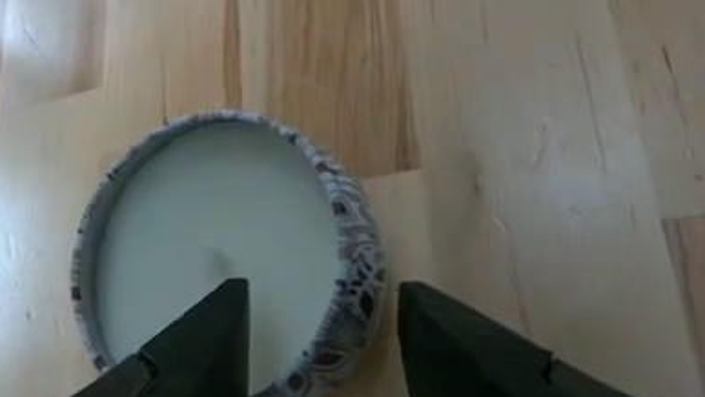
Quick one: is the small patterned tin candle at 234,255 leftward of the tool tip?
Yes
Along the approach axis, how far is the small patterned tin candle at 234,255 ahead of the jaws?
0.3 in
